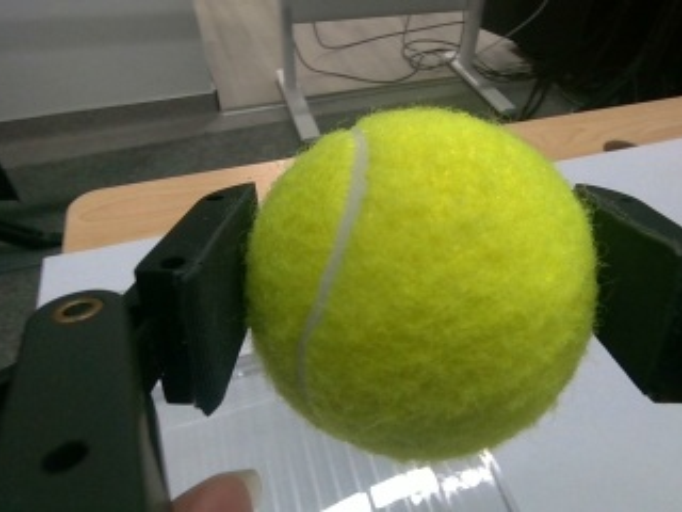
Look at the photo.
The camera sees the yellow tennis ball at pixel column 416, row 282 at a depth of 2.8 inches.
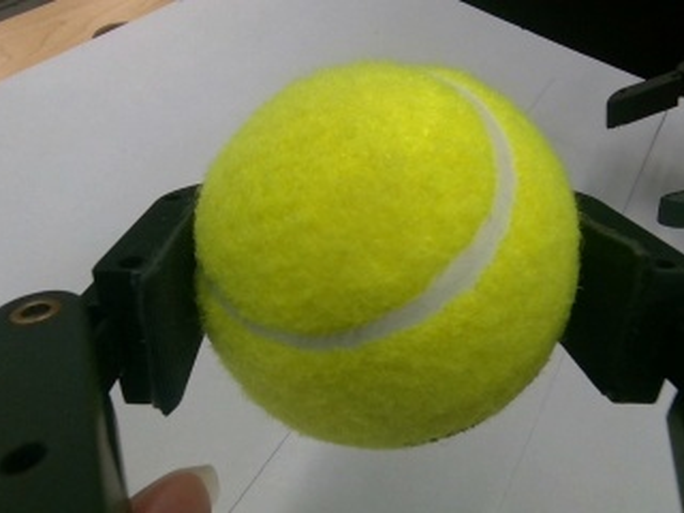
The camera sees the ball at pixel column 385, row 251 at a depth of 2.5 inches.
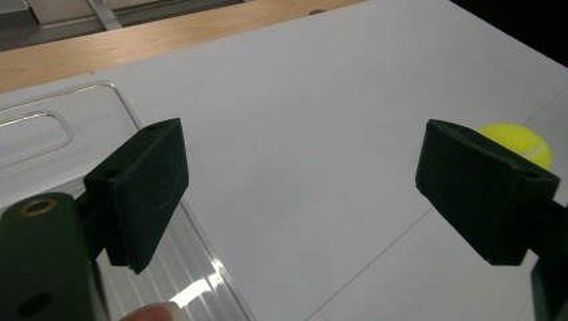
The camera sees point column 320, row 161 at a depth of 10.5 inches.
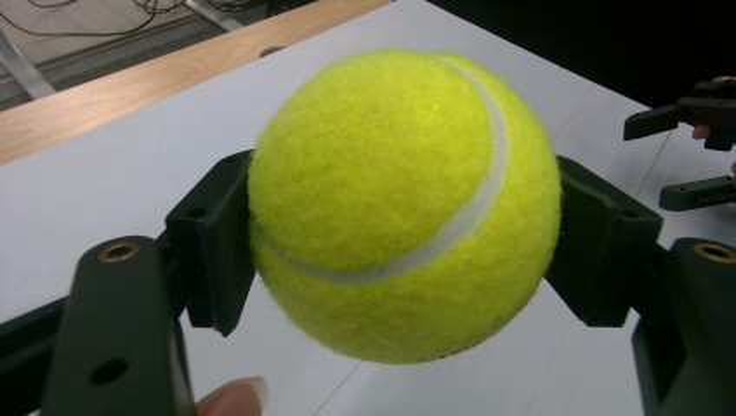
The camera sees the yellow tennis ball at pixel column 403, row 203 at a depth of 2.5 inches.
